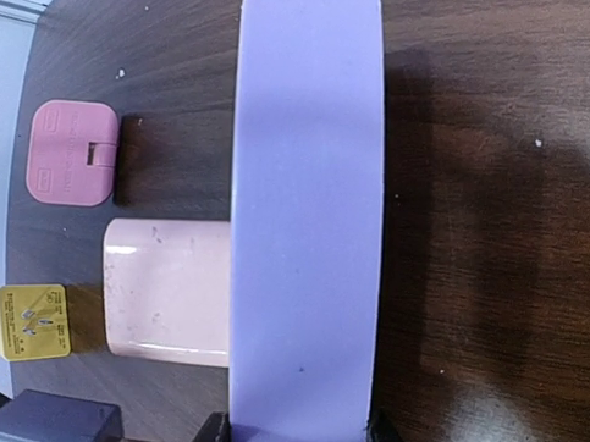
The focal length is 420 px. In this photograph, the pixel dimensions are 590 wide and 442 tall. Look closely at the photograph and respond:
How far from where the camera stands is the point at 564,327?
92mm

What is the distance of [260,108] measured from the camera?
8.3 cm

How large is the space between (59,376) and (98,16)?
32.9 centimetres

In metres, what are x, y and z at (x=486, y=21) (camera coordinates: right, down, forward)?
(0.059, -0.060, 0.107)

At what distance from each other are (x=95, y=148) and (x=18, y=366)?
15.84 inches

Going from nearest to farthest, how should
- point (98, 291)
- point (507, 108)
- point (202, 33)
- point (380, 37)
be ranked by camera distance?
1. point (380, 37)
2. point (507, 108)
3. point (202, 33)
4. point (98, 291)

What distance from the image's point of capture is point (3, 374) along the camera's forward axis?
19.60 inches

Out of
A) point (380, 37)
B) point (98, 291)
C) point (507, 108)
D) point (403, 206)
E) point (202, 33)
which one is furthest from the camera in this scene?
point (98, 291)

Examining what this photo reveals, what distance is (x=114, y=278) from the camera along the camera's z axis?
0.111 m

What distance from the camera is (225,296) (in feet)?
0.349

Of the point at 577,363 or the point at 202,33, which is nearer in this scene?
the point at 577,363

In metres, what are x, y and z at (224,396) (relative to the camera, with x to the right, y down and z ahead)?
(-0.032, 0.079, 0.174)

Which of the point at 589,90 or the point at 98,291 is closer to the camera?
the point at 589,90

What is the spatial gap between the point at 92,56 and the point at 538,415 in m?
0.367

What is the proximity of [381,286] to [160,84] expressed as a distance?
17.0 centimetres

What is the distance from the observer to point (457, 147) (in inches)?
4.48

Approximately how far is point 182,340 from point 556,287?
0.102 metres

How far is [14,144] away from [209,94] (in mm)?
467

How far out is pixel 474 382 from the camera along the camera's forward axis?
10.7cm

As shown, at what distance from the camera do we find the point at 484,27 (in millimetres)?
107

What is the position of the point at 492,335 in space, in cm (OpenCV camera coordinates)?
(5.6, 3.2, 10.5)

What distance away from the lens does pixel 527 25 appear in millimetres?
99

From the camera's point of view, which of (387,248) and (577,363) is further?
(387,248)
